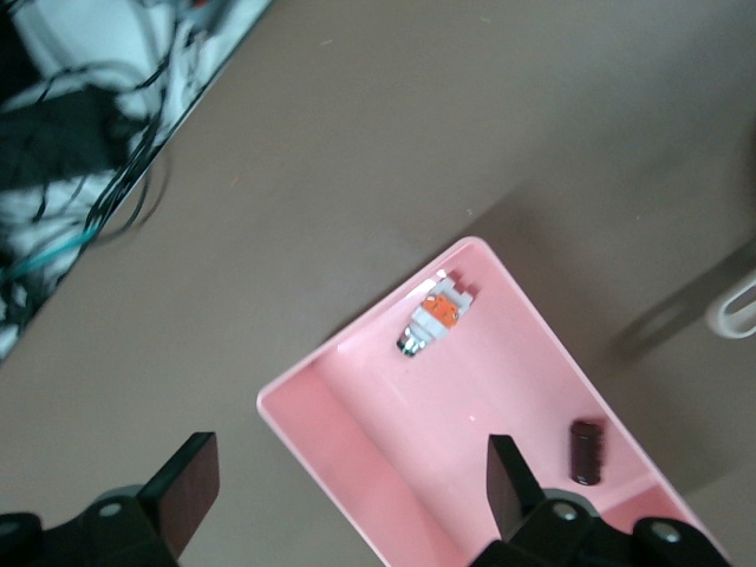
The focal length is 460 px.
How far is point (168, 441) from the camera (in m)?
0.55
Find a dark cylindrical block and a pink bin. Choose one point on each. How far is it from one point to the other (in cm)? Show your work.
Dark cylindrical block: at (586, 434), depth ≈ 43.0 cm
Pink bin: at (386, 428), depth ≈ 48.8 cm
Offset across the image ≈ 18.9 cm
Depth offset = 48.8 - 43.0 = 5.8 cm
Straight-line distance = √(offset across the image² + depth offset²) = √(18.9² + 5.8²) = 19.8 cm
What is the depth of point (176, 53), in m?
0.45
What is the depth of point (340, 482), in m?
0.42
